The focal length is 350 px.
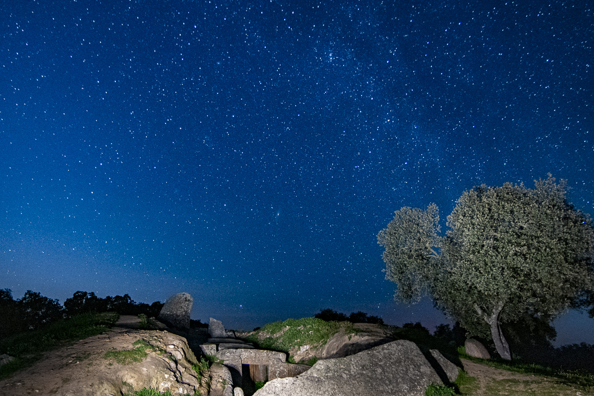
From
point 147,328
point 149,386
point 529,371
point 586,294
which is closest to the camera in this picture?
point 149,386

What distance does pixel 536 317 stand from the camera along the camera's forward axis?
27014 mm

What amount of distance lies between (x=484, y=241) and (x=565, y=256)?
4.17 metres

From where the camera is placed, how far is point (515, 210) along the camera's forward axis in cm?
2227

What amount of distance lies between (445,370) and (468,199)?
11890mm

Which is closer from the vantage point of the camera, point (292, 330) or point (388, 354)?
point (388, 354)

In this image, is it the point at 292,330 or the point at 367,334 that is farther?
the point at 292,330

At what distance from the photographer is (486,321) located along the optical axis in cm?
2400

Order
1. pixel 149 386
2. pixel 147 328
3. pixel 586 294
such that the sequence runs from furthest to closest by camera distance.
pixel 586 294 → pixel 147 328 → pixel 149 386

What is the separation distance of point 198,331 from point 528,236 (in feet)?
81.3

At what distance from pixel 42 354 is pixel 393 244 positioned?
23083 mm

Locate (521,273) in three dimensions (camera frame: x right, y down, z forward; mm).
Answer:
(12674, 4478, 21383)

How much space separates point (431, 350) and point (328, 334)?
7.05 meters

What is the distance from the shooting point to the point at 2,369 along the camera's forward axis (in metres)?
13.2

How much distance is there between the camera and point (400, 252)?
88.0 ft

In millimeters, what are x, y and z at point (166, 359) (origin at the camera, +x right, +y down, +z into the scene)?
(-5974, 7380, 15013)

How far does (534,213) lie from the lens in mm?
21885

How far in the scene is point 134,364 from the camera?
14.1 meters

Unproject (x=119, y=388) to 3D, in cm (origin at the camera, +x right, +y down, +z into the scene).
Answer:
(-710, 762, 1288)

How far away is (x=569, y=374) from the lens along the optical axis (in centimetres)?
1636

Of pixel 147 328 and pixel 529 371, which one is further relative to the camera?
pixel 147 328

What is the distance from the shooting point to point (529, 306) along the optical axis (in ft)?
75.4

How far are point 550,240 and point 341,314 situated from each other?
982 inches
